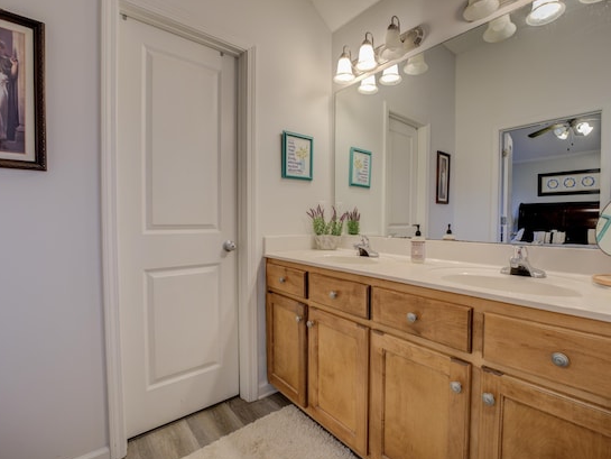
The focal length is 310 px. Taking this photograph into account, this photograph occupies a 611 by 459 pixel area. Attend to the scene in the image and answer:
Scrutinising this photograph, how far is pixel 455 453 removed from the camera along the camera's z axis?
37.1 inches

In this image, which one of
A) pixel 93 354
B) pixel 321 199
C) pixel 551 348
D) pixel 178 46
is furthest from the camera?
pixel 321 199

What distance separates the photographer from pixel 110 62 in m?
1.37

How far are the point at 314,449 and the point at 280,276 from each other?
83cm

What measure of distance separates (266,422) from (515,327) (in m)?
1.36

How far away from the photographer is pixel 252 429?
63.0 inches

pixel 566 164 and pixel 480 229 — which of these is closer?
pixel 566 164

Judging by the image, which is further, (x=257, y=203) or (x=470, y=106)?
(x=257, y=203)

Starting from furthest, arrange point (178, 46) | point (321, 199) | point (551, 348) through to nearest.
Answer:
point (321, 199) > point (178, 46) > point (551, 348)

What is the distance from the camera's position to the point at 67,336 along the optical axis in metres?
1.34

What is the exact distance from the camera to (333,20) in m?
2.10

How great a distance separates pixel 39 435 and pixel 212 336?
0.76 m

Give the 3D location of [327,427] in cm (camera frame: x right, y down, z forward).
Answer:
(11, 91, 143)

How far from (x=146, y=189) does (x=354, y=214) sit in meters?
1.26

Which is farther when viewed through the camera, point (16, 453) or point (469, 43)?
point (469, 43)

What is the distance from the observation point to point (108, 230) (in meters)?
1.39

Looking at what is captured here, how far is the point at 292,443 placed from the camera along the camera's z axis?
1.48 m

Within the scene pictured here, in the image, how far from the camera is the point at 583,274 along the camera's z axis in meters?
1.11

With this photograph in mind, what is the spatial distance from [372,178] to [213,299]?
4.11 ft

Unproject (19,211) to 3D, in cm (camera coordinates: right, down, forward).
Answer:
(-106, -7, 123)

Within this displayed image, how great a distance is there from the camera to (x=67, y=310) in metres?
1.33

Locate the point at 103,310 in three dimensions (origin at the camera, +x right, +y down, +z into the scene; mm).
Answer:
(-869, 350, 1404)

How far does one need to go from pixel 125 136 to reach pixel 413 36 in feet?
5.26
